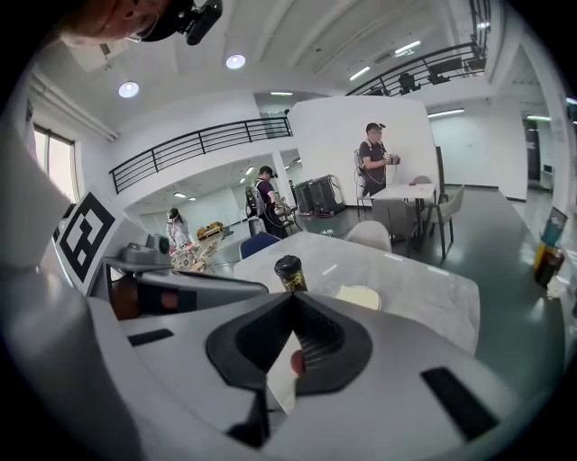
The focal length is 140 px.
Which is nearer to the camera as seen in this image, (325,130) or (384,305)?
(384,305)

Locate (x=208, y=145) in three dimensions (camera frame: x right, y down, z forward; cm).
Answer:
(-240.2, -235.4, 327.7)

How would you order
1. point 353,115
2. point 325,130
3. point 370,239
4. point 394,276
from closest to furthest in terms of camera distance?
point 394,276, point 370,239, point 353,115, point 325,130

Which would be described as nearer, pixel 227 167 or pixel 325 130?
pixel 325 130

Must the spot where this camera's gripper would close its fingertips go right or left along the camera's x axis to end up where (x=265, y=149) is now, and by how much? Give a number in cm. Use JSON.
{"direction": "left", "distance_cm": 79.8}

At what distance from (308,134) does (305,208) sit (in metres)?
2.239

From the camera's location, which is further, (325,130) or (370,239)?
(325,130)

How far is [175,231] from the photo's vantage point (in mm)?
2333

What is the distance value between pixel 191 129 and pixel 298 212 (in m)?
4.316

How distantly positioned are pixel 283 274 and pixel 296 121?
15.691ft

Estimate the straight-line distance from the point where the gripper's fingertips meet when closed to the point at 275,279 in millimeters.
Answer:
590

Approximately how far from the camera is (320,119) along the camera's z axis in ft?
9.758

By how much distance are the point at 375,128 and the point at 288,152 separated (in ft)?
11.341

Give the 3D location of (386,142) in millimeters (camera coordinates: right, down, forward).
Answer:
(1823, -1593, 2045)

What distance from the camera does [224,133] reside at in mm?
3424

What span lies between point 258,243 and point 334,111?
342.2cm

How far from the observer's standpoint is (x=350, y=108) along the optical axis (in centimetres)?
223.3

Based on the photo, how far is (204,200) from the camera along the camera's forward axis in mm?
4838

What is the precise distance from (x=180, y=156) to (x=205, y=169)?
0.868 m

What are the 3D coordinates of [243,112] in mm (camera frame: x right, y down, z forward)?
(-1529, -3672, 3535)

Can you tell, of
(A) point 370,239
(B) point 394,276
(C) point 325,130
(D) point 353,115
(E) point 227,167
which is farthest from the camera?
(E) point 227,167

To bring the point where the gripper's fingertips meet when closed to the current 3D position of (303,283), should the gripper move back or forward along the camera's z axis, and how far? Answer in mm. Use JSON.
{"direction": "forward", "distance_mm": 317}

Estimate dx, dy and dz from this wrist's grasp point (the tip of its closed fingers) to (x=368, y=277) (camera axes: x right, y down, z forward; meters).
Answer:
(0.311, 0.152, 0.368)

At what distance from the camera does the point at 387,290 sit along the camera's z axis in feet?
1.261

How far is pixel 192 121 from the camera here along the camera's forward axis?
2.939 m

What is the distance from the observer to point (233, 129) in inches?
137.46

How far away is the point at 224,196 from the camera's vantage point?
515.8 cm
